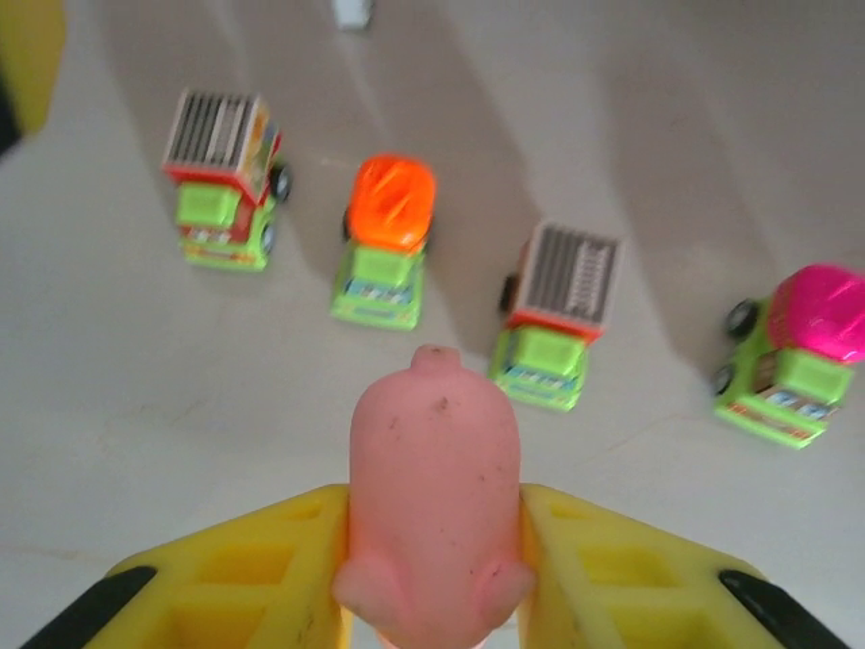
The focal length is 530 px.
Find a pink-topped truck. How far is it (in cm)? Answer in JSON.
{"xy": [798, 354], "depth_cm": 15.1}
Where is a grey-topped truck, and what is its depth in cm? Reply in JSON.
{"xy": [223, 176], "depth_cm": 16.4}
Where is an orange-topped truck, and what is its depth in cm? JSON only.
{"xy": [385, 241], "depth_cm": 16.0}
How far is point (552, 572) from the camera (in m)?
0.064
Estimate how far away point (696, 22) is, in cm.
21.6
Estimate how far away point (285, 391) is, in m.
0.182
